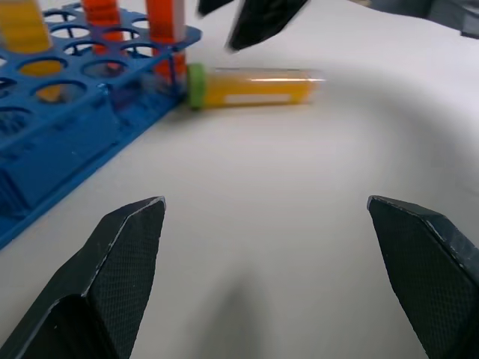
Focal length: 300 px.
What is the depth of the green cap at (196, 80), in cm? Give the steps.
Physical size ≈ 3.4 cm
Edge pixels: (196, 63), (196, 108)
Size in pixels = 108 - 63 = 45 px
Distance from the camera = focal length * physical size / size in pixels = 300 * 3.4 / 45 = 22.7 cm
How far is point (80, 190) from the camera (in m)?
0.173
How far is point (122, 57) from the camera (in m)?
0.197
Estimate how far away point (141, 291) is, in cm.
7.8
